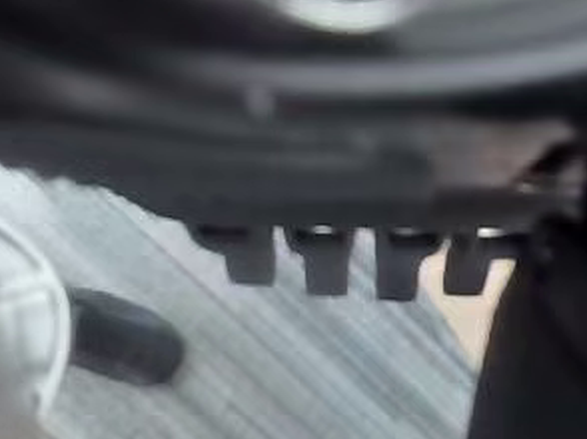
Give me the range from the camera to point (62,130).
Around 5.9 cm

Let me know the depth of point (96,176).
Around 6.8 cm

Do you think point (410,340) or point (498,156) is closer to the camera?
Point (498,156)

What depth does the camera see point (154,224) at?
Around 59.6 cm

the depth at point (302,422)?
Around 59.3 cm

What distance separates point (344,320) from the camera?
Around 61.5 cm

